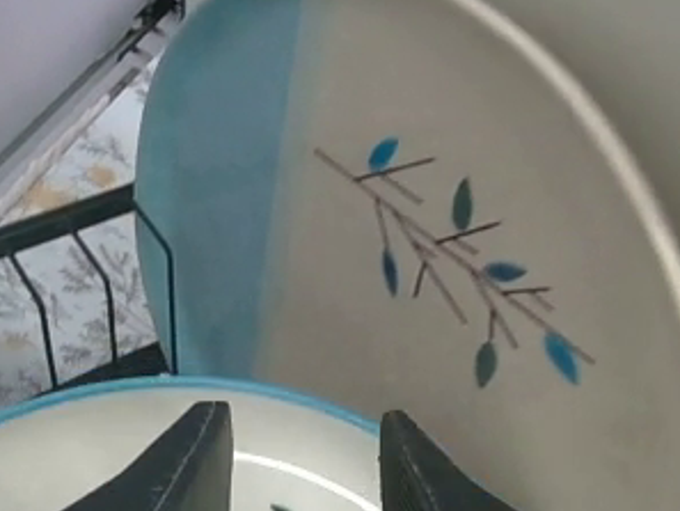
<question>How far is the spot at x=273, y=154 from me, looking through this camera (mm)? Reply in plain English.</question>
<answer>250 mm, roughly.</answer>
<question>Verify: the spot at x=127, y=46 has smaller depth from the camera than the spot at x=461, y=324. (yes/no)</question>
<answer>no</answer>
<question>Estimate the distance from the camera to the spot at x=232, y=182. Use mm. Reply in plain English.</question>
<answer>The spot at x=232, y=182 sits about 267 mm away.</answer>
<question>Please report the distance between the lens and the spot at x=319, y=308. Use mm. Reply in plain English.</question>
<answer>It's roughly 254 mm from the lens.</answer>
<question>Which of the spot at x=124, y=312 or the spot at x=330, y=230 is the shorter distance from the camera? Reply in plain English.</question>
<answer>The spot at x=330, y=230.</answer>
<question>How far would I have to move to get from the spot at x=232, y=182 to the spot at x=461, y=324 in a straight line (mm)? Reply in plain English.</question>
<answer>About 88 mm, straight-line.</answer>
